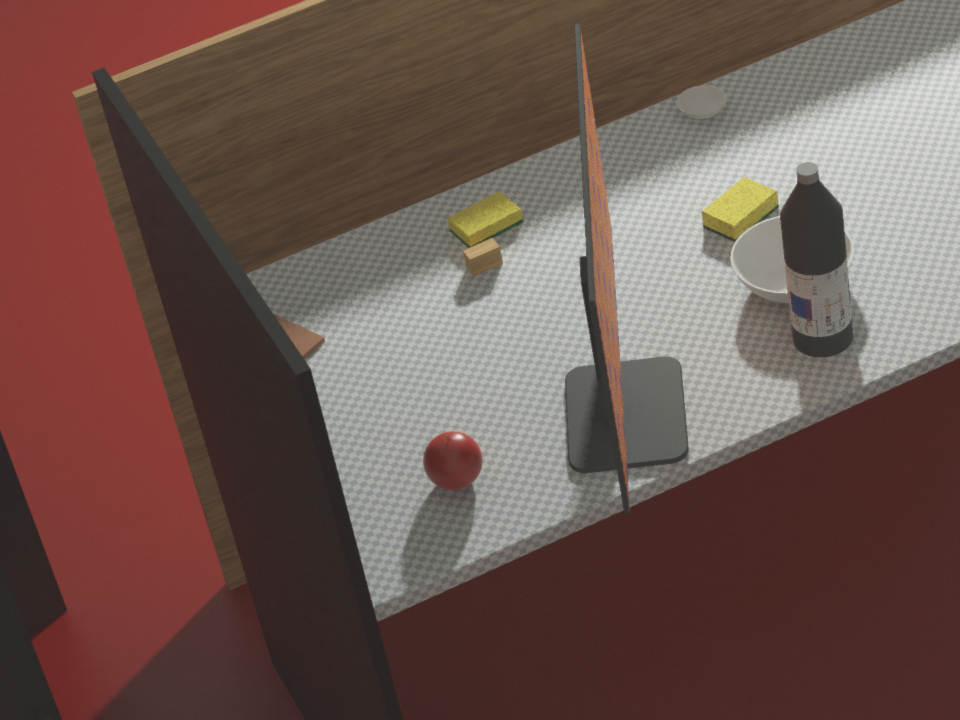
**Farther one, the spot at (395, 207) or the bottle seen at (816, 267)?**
the spot at (395, 207)

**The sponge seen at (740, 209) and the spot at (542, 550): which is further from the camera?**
the spot at (542, 550)

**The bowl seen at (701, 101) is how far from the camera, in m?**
4.36 meters

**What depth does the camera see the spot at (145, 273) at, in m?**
4.41 meters

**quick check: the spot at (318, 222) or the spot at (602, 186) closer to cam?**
the spot at (602, 186)

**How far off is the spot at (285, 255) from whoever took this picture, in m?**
4.52 meters

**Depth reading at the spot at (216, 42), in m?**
4.22 meters

